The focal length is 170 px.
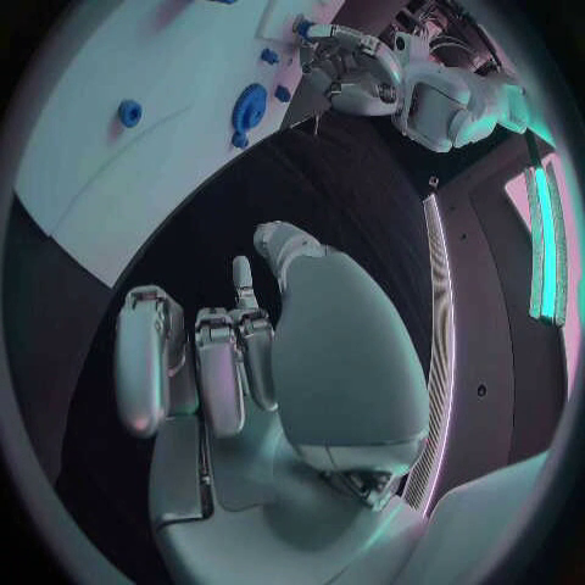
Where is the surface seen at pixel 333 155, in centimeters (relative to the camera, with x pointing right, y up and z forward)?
(31.6, 77.3, 97.6)

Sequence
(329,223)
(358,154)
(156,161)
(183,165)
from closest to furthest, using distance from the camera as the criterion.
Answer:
(156,161) < (183,165) < (329,223) < (358,154)

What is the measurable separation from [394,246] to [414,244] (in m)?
0.503

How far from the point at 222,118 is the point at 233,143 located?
5.3cm

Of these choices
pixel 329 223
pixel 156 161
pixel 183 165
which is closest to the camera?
pixel 156 161

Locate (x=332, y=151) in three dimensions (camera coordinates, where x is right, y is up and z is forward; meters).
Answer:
(0.310, 0.801, 0.977)

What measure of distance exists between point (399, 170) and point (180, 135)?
7.724ft

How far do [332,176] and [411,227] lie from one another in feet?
3.576

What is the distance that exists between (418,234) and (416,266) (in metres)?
0.427

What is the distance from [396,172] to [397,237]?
904 mm

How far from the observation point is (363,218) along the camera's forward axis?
38.89 inches

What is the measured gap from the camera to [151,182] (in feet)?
0.380

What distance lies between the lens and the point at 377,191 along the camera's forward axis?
1150mm

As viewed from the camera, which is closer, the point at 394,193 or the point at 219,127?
the point at 219,127

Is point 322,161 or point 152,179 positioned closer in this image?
point 152,179

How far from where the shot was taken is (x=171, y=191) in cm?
15.3

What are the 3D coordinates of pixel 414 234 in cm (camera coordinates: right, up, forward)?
(133.2, 49.0, 138.2)

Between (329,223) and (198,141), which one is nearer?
(198,141)

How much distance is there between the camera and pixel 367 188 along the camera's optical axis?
1.088 meters

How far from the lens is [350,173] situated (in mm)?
1020

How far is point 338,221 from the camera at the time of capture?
86.7 centimetres

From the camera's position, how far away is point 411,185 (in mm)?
1663

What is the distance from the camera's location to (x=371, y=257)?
0.955 m
